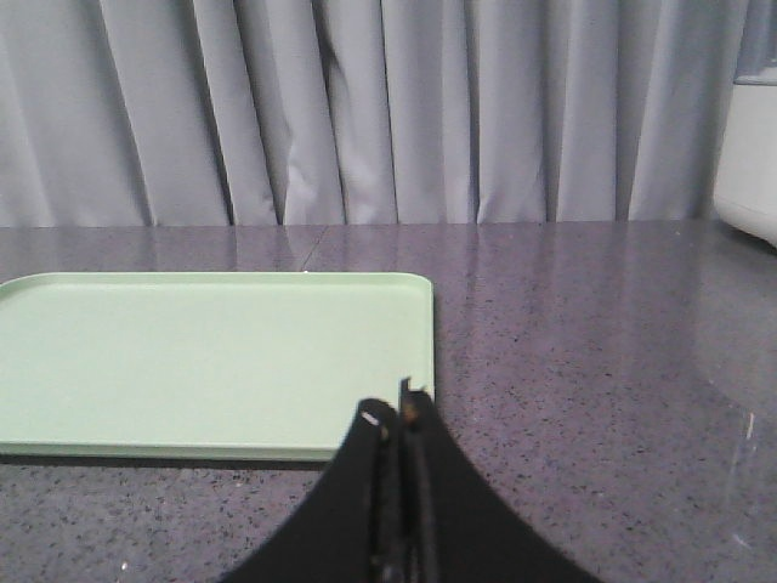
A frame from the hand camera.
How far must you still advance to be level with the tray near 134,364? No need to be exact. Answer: around 25 centimetres
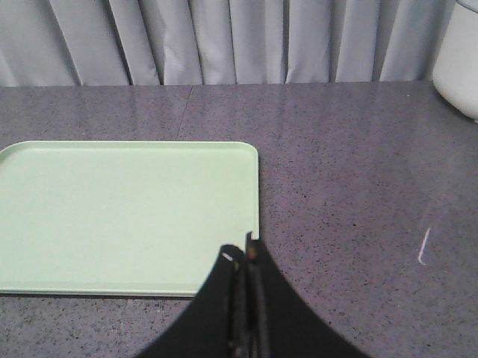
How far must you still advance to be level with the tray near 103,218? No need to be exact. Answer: around 29 centimetres
